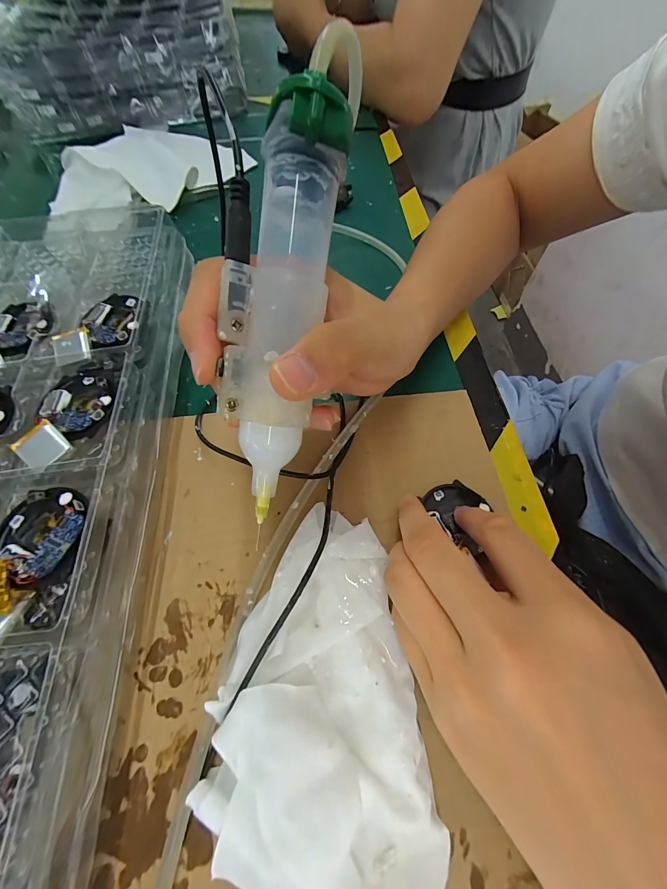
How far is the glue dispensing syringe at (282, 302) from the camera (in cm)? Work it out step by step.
Endpoints: (335, 19), (255, 518)
True span ≈ 18.0 cm
Span in the image = √((335 − 255)² + (518 − 19)²) = 505 px
Focal length ≈ 330 px
Depth = focal length × true span ÷ span in the image = 330 × 18.0 ÷ 505 = 11.8 cm
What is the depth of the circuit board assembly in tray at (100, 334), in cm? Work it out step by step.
Endpoints: (50, 343), (138, 310)
True span ≈ 5.9 cm
Span in the image = √((138 − 50)² + (343 − 310)²) = 94 px
Depth = focal length × true span ÷ span in the image = 330 × 5.9 ÷ 94 = 20.7 cm
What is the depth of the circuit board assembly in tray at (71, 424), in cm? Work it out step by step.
Endpoints: (115, 370), (22, 463)
True span ≈ 7.0 cm
Span in the image = √((115 − 22)² + (463 − 370)²) = 132 px
Depth = focal length × true span ÷ span in the image = 330 × 7.0 ÷ 132 = 17.5 cm
